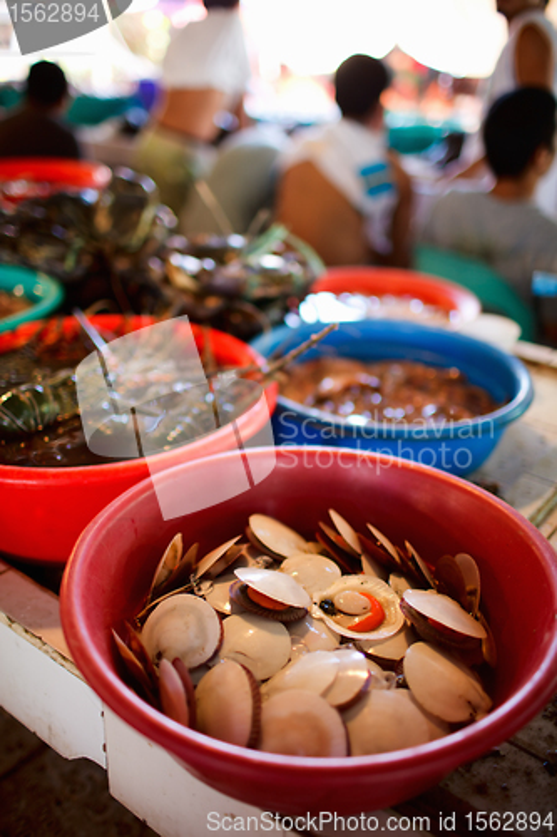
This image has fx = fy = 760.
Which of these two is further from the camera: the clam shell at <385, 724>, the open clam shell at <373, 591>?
The open clam shell is the more distant one.

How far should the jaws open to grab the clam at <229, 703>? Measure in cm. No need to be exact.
Somewhere near 6 cm.

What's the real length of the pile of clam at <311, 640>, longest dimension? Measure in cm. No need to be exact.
I'd say 30 cm.

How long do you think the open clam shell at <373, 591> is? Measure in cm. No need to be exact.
8 cm end to end.

